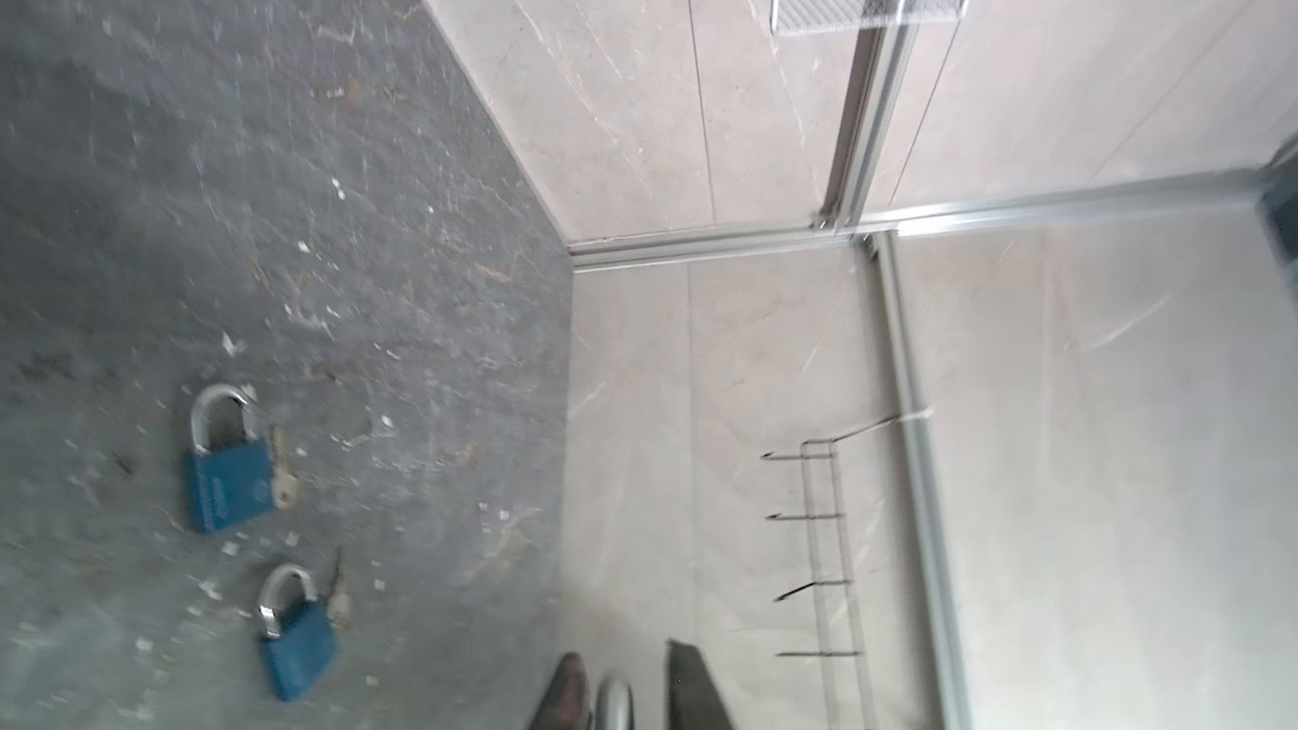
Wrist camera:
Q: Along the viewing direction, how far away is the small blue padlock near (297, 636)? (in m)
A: 0.285 m
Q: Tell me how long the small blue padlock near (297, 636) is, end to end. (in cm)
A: 6.3 cm
